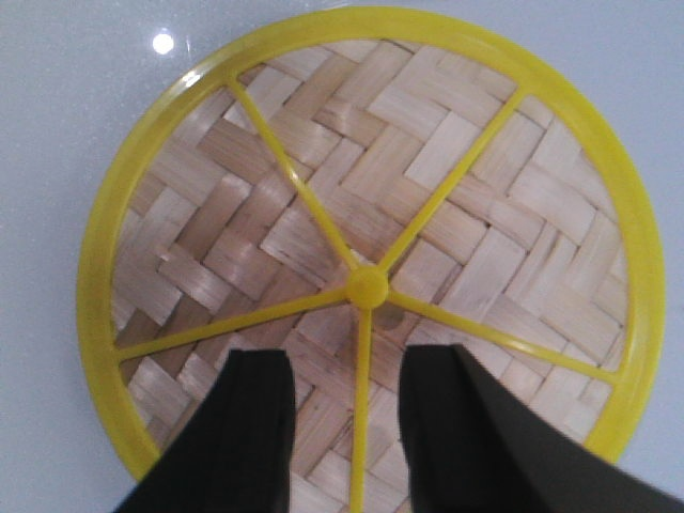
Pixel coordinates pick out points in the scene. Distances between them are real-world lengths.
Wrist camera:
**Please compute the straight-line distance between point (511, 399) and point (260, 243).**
11.3 cm

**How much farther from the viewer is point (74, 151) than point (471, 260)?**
4.3 cm

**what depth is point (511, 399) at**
8.9 cm

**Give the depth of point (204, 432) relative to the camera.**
8.5 cm

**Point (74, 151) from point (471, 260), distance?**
16.9 cm

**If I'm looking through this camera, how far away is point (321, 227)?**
17.9 cm

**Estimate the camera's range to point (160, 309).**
19.1 cm

